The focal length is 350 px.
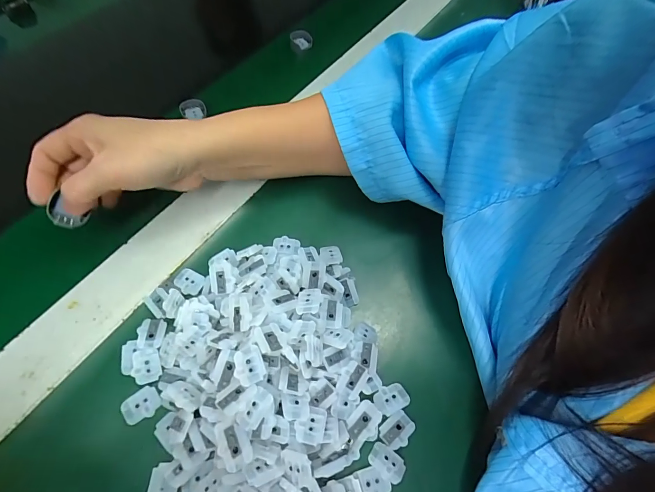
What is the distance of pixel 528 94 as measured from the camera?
215 mm

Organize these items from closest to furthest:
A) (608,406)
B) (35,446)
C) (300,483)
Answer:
(608,406), (300,483), (35,446)

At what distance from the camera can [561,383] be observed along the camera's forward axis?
172 mm

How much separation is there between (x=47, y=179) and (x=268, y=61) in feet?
1.021

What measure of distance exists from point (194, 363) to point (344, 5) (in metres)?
0.565

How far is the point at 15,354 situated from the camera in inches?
9.21

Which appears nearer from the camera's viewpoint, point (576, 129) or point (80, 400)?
point (576, 129)

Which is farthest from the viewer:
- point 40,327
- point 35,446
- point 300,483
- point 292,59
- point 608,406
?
point 292,59

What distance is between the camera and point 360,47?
0.419 meters

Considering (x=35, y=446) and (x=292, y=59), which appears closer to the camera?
(x=35, y=446)

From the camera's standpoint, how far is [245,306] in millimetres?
221

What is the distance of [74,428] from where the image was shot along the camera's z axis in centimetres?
22.4

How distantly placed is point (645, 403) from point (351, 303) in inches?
6.52

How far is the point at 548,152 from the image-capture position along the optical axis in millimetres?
215

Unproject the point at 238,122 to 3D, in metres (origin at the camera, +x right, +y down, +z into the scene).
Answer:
(-0.064, -0.089, 0.253)

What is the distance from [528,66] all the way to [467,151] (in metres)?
0.059

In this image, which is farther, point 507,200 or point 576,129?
point 507,200

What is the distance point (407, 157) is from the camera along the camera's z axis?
25.9 cm

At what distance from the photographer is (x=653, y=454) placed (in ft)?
0.441

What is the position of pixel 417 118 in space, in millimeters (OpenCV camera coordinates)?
(66, -93, 254)

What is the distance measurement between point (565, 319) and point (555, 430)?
5.0 cm

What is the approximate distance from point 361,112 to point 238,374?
19.9 centimetres

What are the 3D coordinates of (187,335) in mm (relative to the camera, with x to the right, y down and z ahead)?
(-89, 57, 221)
